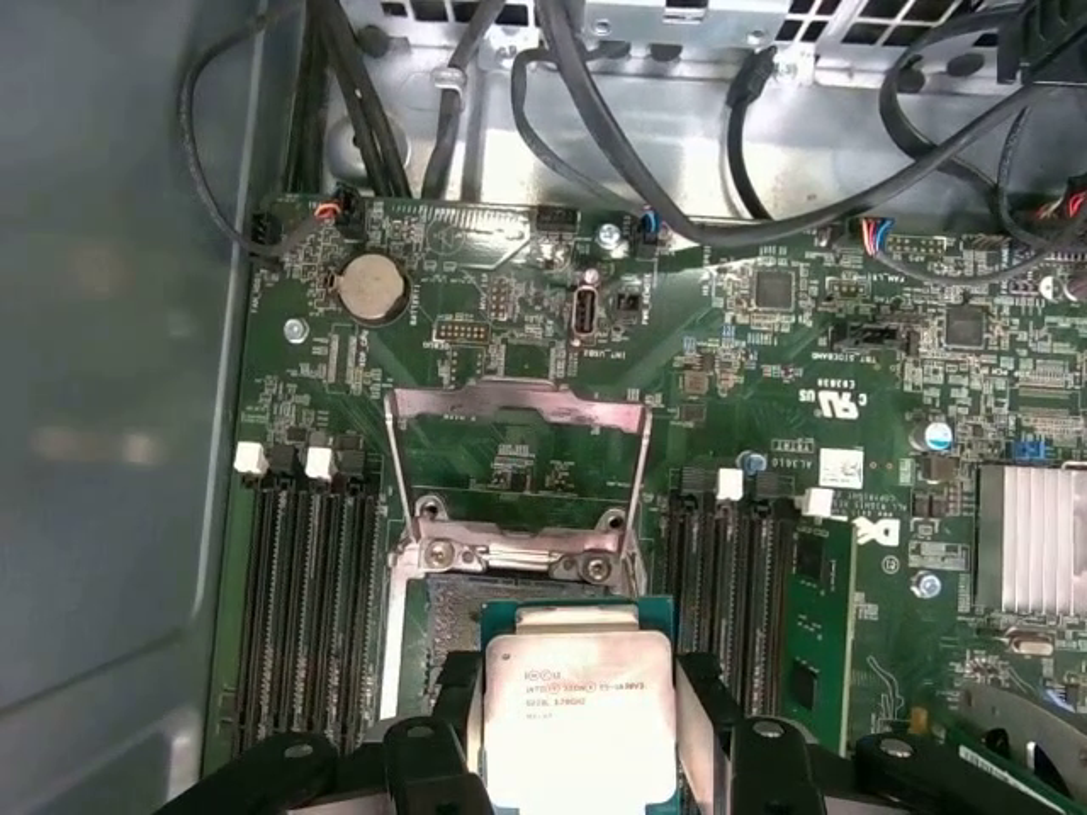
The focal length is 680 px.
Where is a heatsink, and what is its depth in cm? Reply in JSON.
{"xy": [1031, 508], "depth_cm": 19.0}
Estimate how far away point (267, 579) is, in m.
0.201
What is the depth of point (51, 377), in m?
0.135
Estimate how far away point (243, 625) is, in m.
0.200
